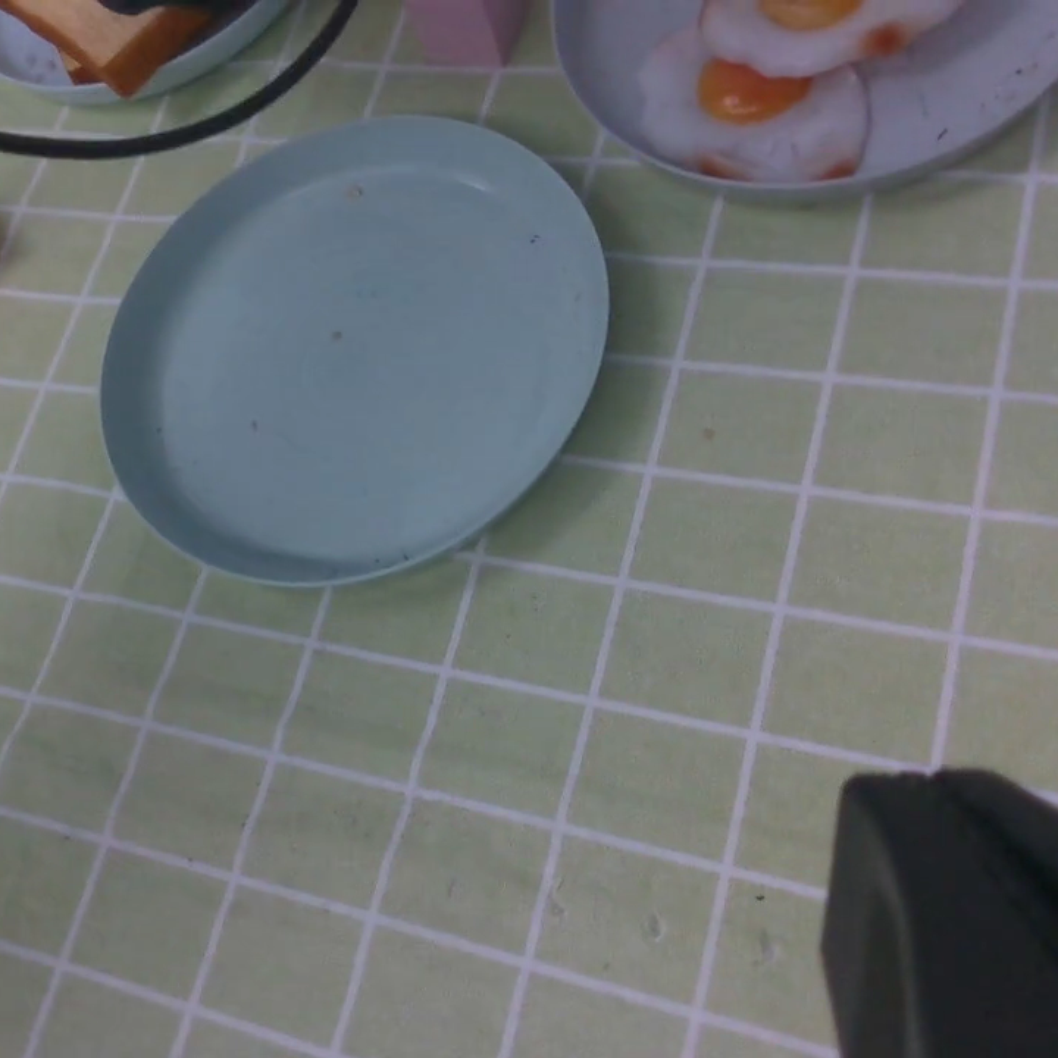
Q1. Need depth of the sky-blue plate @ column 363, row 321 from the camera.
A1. About 48.0 cm.

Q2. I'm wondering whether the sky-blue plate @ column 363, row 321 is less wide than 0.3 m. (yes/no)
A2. Yes

